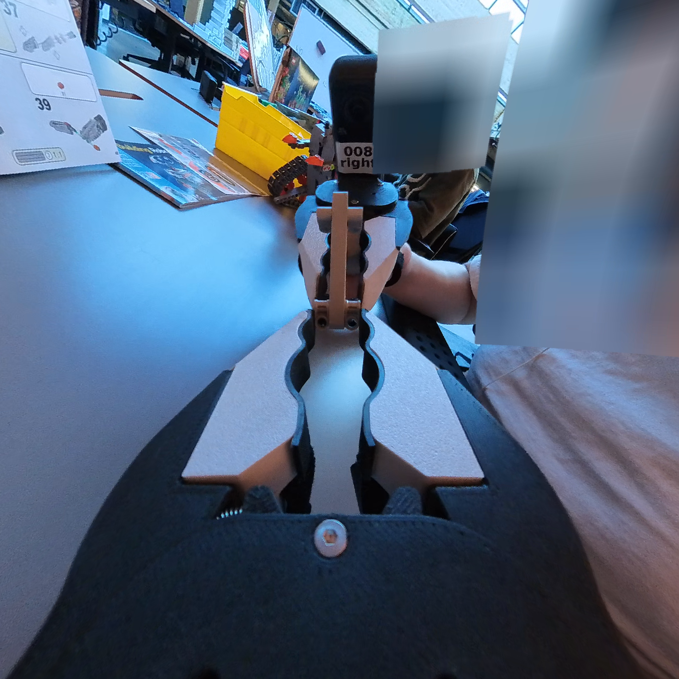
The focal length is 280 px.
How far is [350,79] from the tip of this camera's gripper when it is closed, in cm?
16.9

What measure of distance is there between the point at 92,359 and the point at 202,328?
69 mm

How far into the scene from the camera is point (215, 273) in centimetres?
26.9

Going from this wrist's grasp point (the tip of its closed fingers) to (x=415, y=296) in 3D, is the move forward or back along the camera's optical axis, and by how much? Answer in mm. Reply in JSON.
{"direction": "forward", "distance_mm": 239}

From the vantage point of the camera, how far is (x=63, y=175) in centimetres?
25.2

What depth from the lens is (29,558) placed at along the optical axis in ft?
0.32

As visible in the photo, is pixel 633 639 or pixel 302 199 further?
pixel 302 199

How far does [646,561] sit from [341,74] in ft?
1.23

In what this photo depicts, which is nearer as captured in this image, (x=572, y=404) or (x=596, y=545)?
(x=596, y=545)

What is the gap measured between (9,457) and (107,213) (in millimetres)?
217

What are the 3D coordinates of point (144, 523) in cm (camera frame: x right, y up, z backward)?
(-3.8, -3.6, -5.6)

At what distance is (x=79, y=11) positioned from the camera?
26.2 cm

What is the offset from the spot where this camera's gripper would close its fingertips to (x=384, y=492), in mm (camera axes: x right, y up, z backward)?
(30, -114, -33)

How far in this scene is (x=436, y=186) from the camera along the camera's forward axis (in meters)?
1.13

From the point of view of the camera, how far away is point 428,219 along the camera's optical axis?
114.9cm

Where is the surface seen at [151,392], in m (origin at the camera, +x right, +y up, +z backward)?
(-0.105, -0.030, -0.159)

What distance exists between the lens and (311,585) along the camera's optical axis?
0.04 meters

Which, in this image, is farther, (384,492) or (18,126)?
(18,126)

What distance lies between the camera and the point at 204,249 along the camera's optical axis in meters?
0.29

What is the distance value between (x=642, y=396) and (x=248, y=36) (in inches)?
57.25

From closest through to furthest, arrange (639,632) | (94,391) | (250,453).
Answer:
(250,453) < (94,391) < (639,632)

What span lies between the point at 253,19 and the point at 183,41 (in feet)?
11.95

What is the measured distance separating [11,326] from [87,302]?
38 mm

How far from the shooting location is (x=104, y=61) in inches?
22.60

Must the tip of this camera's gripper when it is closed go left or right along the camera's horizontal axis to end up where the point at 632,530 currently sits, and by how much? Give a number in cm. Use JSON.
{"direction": "right", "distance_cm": 19.6}

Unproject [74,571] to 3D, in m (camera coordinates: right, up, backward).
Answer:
(-0.047, -0.041, -0.050)

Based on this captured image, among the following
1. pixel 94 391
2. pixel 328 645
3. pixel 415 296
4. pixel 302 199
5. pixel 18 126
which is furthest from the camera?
pixel 302 199
